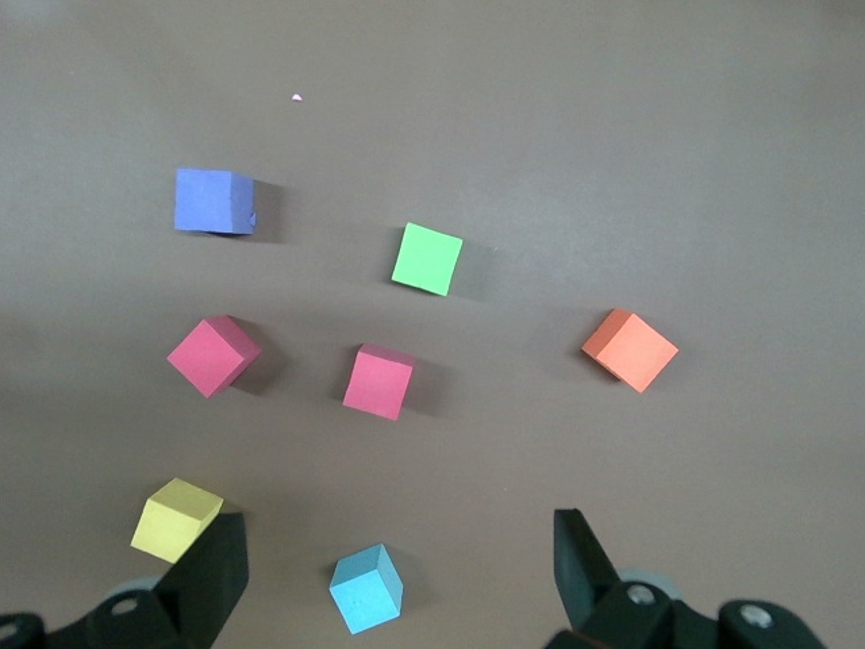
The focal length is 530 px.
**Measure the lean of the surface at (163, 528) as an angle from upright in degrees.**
88

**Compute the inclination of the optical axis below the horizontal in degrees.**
83

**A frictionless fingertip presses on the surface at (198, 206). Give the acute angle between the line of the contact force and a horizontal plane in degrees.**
89

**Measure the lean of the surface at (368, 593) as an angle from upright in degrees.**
88

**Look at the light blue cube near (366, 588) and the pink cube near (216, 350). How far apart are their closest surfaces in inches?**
9

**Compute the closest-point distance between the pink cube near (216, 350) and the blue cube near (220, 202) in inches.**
3

